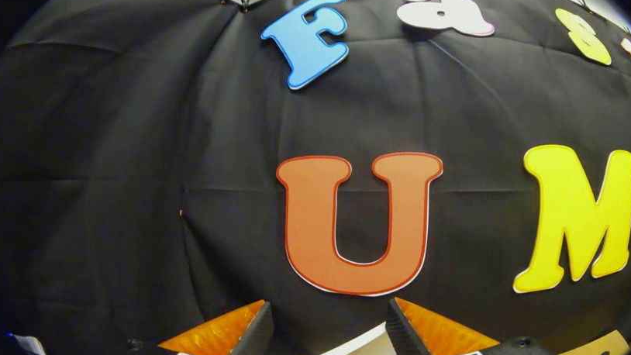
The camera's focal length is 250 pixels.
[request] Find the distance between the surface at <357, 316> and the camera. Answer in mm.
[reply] about 374 mm
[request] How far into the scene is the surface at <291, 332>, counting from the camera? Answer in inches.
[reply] about 16.6 in
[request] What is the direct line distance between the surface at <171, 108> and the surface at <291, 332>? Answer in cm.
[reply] about 63.1 cm
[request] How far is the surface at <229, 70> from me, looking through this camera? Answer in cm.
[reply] about 55.1 cm
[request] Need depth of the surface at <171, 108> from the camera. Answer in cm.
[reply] about 49.8 cm
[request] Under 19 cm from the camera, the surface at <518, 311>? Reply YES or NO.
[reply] NO
